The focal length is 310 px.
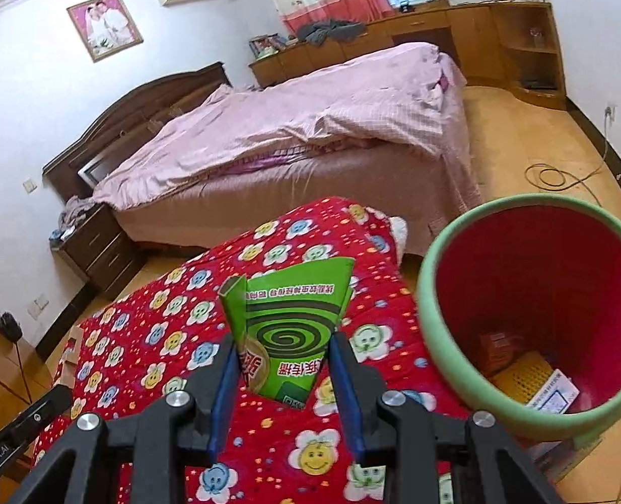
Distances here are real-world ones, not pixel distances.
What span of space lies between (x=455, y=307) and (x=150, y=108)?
2.685 meters

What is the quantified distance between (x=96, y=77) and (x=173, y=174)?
59.34 inches

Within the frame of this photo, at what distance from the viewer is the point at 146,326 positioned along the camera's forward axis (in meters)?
0.388

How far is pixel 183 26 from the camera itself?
2342 mm

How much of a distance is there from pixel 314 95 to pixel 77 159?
1696 millimetres

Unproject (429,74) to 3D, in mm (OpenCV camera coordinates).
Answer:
(531, -772, 1114)

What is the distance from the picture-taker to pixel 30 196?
1417 millimetres

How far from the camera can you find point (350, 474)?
0.558ft

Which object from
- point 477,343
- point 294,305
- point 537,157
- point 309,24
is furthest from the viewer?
point 309,24

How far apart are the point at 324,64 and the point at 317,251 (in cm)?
316.2

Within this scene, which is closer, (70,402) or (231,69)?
(70,402)

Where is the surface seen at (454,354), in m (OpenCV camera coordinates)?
(0.099, 0.068, 0.187)

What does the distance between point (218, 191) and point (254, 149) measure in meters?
0.222

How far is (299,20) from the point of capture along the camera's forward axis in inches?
110.34

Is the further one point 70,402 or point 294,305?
point 70,402

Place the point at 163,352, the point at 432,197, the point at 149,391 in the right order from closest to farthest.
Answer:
the point at 149,391
the point at 163,352
the point at 432,197

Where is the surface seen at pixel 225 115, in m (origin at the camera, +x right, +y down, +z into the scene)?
(-0.598, -1.004, 2.040)

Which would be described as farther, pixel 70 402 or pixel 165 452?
pixel 70 402

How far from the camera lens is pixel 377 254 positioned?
13.27 inches

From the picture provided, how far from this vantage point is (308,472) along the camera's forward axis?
180 millimetres

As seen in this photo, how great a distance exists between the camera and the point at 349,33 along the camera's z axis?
2.502m

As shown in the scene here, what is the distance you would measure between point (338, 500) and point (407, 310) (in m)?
0.168

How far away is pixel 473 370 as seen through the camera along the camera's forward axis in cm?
17.4
